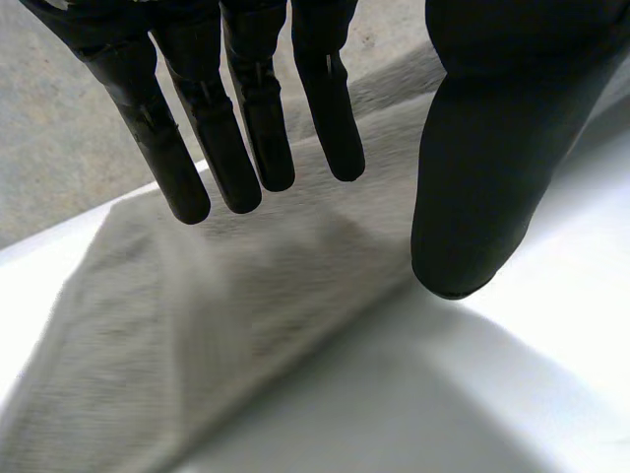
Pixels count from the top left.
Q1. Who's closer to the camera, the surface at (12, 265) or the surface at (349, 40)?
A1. The surface at (12, 265) is the nearer one.

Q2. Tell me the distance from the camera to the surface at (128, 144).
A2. Approximately 58.6 centimetres.

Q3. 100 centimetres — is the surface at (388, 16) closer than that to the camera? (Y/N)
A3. Y.

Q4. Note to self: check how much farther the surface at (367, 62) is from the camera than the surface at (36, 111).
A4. My estimate is 15.4 centimetres.

